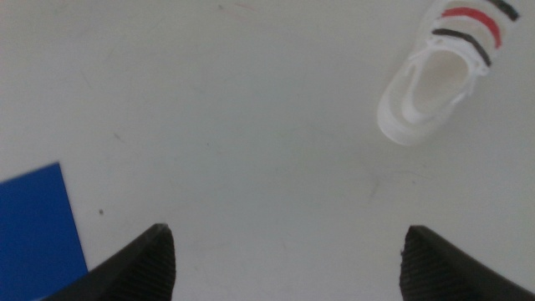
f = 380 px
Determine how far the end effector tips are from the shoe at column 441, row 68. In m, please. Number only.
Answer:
0.167
